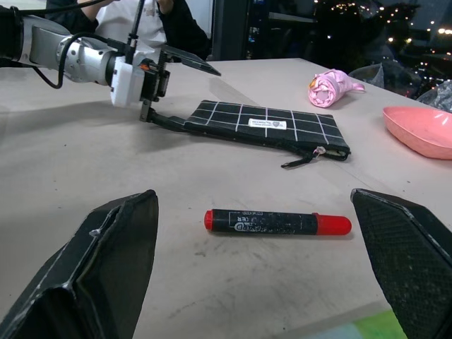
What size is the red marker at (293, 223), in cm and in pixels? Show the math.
Real size ≈ 12.5 cm
Edges: (204, 220), (351, 225)
Size in the image = sqrt((351 - 204)^2 + (225 - 220)^2) = 147 px
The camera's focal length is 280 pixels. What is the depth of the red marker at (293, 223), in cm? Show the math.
Depth = focal length * real size / size in the image = 280 * 12.5 / 147 = 23.8 cm
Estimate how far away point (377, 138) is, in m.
0.41
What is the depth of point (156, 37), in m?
0.92
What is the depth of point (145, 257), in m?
0.09
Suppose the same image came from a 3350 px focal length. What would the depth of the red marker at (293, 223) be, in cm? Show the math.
Depth = focal length * real size / size in the image = 3350 * 12.5 / 147 = 284.9 cm
